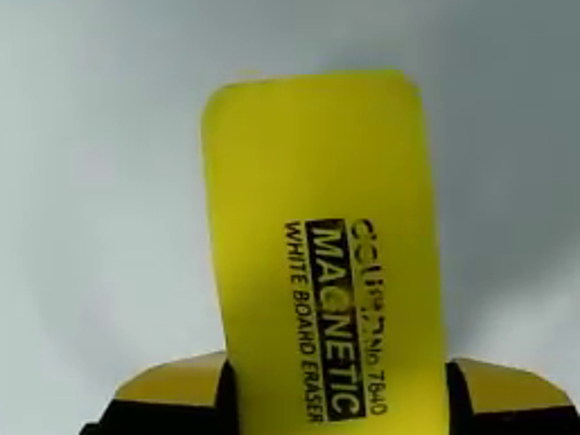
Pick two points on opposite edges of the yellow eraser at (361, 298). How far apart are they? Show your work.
True size ~ 4.5 cm
Edge pixels: (222, 311), (437, 291)
Apparent size = sqrt((437 - 222)**2 + (311 - 291)**2) = 216 px
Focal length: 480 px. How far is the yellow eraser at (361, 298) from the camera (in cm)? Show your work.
Depth = focal length * true size / apparent size = 480 * 4.5 / 216 = 10.0 cm
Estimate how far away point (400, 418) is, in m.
0.089
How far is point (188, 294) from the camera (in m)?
0.175
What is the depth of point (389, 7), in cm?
18.5
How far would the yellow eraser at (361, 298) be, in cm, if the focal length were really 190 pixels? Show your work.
Depth = focal length * true size / apparent size = 190 * 4.5 / 216 = 4.0 cm
